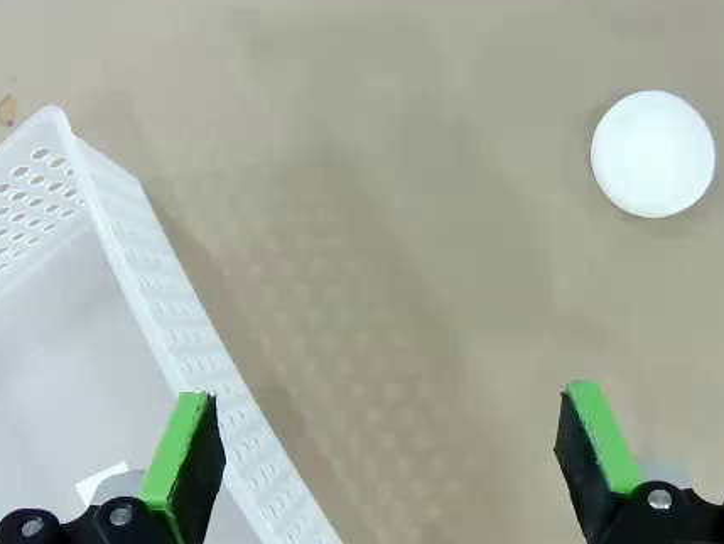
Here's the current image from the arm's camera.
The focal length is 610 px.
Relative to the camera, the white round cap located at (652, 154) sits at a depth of 233 millimetres.
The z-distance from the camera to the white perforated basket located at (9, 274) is 271 millimetres.
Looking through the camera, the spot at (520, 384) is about 244 millimetres away.
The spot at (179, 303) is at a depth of 245 millimetres.
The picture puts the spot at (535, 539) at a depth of 239 millimetres.
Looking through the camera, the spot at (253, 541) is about 255 millimetres away.
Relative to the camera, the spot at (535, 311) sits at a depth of 244 millimetres.
